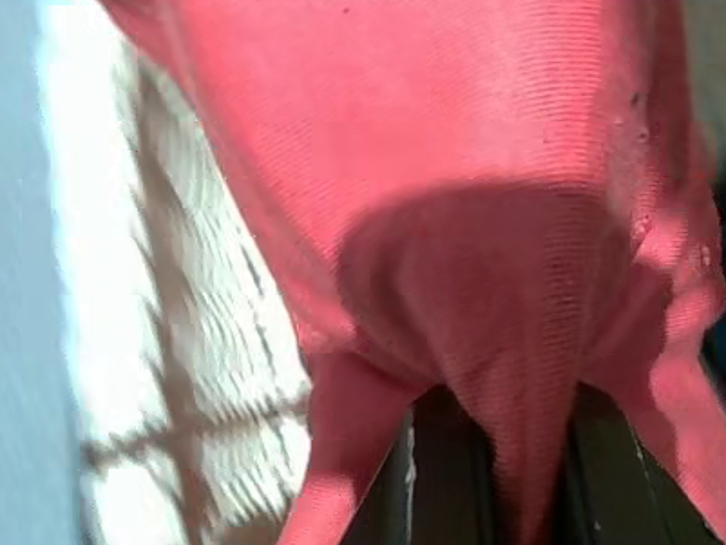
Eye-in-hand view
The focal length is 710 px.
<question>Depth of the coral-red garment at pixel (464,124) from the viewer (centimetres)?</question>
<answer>10.0 cm</answer>
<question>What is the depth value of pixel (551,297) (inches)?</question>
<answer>3.7 in</answer>
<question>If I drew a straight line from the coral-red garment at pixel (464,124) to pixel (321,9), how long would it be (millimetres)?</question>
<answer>27 mm</answer>
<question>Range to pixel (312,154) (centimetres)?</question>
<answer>10.8 cm</answer>
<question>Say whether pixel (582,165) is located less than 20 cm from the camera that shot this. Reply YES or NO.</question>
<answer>YES</answer>
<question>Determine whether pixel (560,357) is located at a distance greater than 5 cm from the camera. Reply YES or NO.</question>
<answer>YES</answer>
